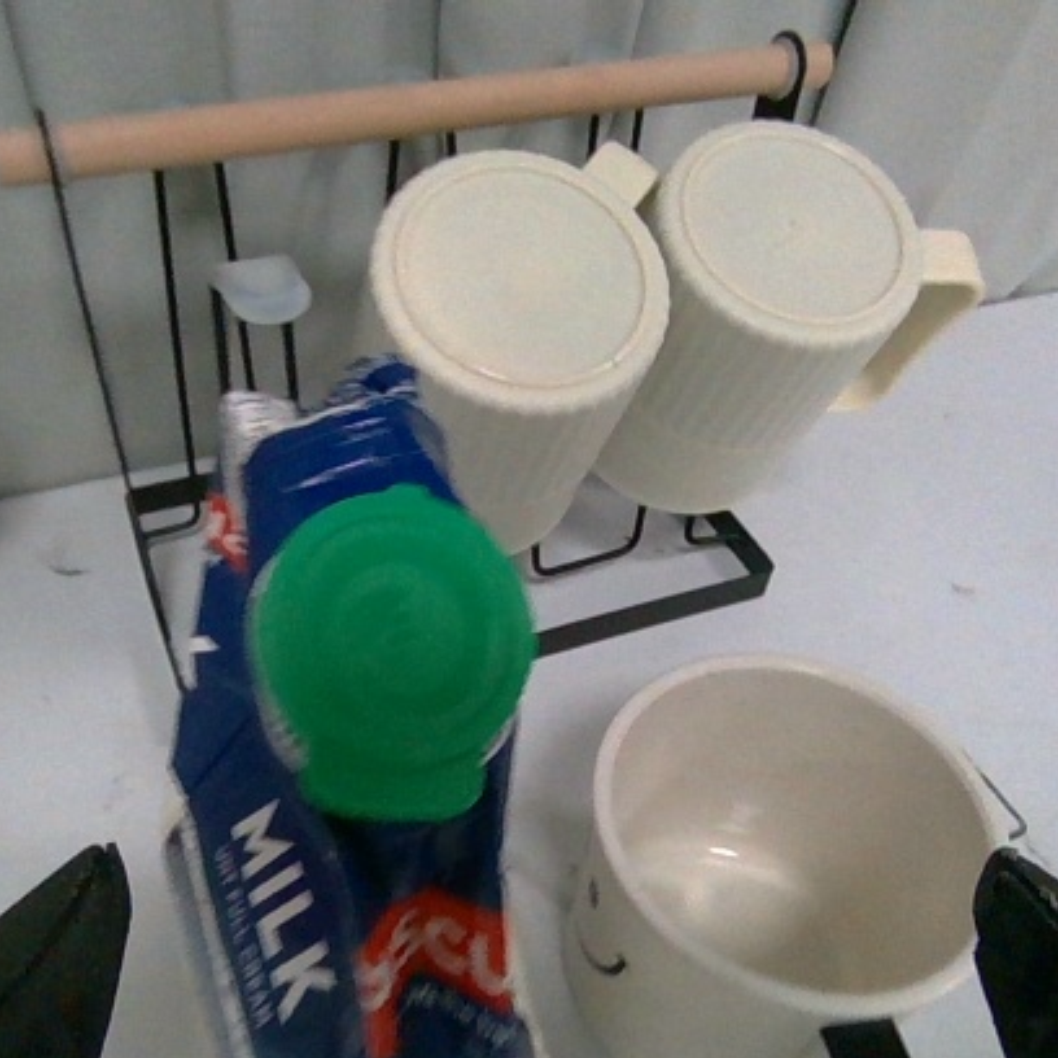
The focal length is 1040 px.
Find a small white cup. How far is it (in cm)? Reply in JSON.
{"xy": [519, 273], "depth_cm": 25.1}
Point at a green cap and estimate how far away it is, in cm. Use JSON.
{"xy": [392, 623], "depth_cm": 10.4}
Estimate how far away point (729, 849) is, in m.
0.313
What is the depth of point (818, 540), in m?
0.435
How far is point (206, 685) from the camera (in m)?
0.193
